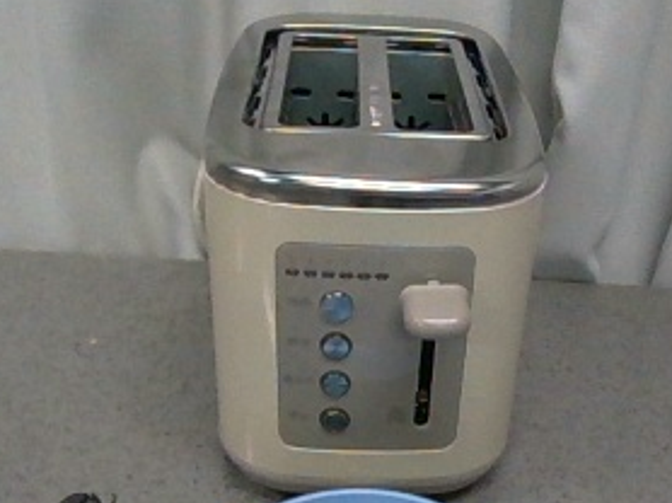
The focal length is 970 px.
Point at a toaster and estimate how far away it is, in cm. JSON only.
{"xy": [400, 315], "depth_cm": 42.0}
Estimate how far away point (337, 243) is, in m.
0.400
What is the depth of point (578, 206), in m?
0.664
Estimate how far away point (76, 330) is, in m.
0.621
